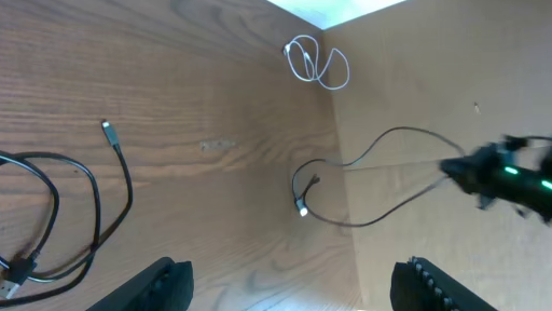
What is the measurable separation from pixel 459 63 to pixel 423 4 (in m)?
0.176

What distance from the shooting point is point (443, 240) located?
86.7 centimetres

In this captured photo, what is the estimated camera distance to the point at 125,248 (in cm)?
42.2

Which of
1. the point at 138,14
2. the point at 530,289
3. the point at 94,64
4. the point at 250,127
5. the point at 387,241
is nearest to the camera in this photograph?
the point at 94,64

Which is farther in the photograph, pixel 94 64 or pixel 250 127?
pixel 250 127

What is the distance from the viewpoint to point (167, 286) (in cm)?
8.9

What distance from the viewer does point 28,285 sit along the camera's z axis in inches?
13.31

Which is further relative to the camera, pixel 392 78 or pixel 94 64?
pixel 392 78

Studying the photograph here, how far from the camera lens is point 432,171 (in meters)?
0.869

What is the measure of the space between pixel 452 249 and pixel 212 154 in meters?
0.661

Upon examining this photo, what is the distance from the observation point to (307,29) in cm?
92.4

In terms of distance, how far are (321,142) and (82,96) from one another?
0.610 meters

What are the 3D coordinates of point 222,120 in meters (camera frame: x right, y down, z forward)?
(-0.089, -0.059, 0.596)

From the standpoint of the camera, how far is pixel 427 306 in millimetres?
80

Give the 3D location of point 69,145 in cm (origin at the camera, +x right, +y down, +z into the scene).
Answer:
(-22.0, -1.1, 38.4)

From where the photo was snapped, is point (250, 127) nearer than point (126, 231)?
No

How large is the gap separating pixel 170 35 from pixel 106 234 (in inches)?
11.58

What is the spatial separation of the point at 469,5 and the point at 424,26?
0.353ft

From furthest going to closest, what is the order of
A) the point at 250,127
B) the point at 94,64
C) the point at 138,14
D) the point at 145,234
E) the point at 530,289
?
1. the point at 530,289
2. the point at 250,127
3. the point at 138,14
4. the point at 145,234
5. the point at 94,64

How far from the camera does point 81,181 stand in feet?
1.281

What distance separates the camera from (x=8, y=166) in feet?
1.103

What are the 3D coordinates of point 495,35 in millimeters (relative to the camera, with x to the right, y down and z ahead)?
(504, -276, 772)

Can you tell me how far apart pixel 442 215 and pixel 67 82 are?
83.6 centimetres
